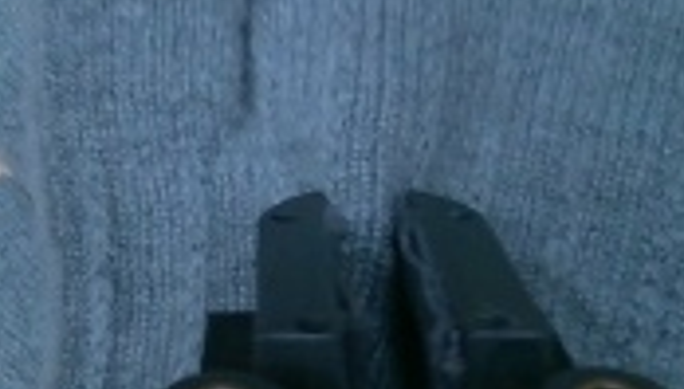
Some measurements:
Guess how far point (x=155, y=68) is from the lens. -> Depth: 4.8 in.
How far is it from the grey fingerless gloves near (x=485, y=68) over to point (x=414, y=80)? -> Estimated: 0.4 in.
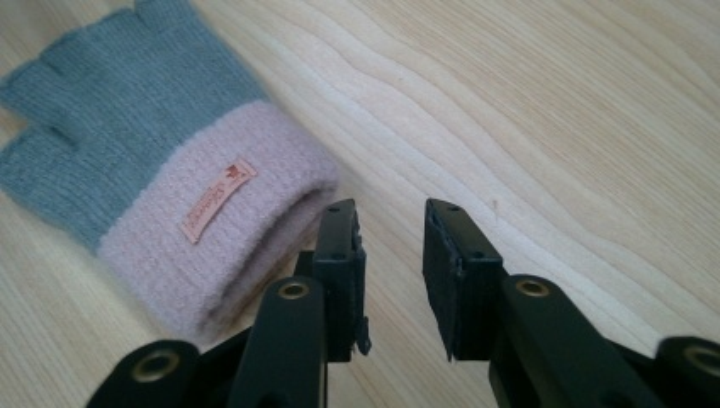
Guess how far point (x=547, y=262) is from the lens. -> Depth: 6.1 in.
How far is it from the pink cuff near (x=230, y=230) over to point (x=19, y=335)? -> Estimated: 4.3 in.
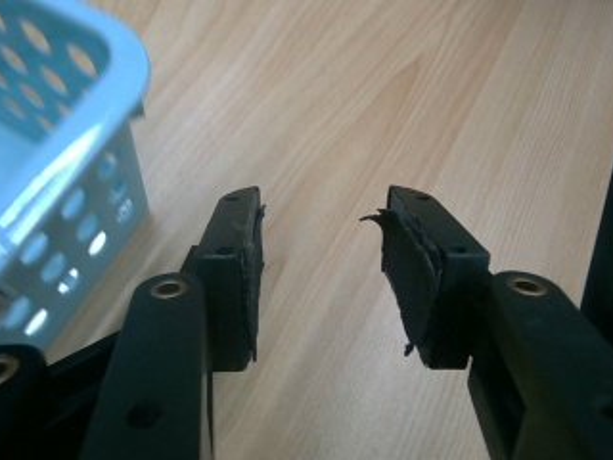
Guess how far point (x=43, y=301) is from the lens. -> Depth: 4.9 in.
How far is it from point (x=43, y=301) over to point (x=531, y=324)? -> Estimated: 5.2 in.
